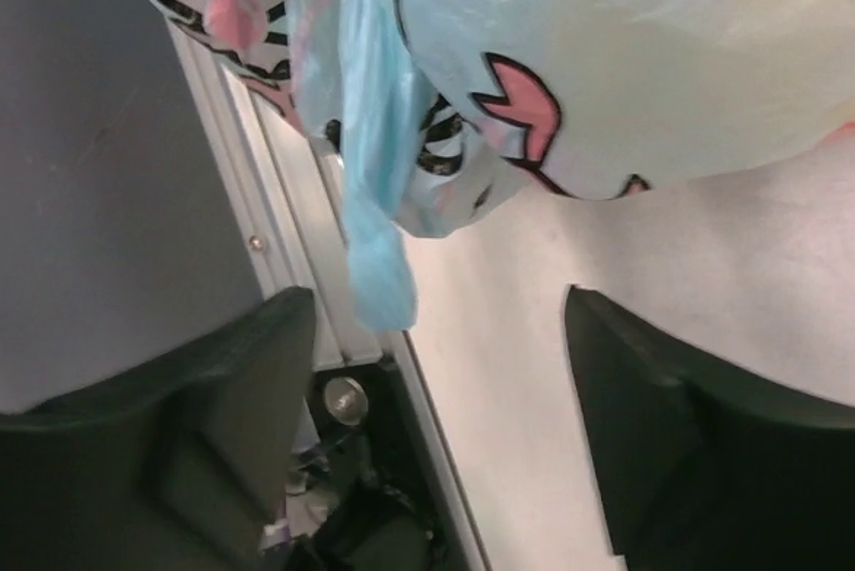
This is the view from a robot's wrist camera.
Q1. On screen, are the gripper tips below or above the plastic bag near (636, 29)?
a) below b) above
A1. a

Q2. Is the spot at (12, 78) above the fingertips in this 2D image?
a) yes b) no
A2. a

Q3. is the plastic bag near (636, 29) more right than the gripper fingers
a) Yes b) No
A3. a

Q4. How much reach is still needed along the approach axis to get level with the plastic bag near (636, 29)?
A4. 0.9cm.

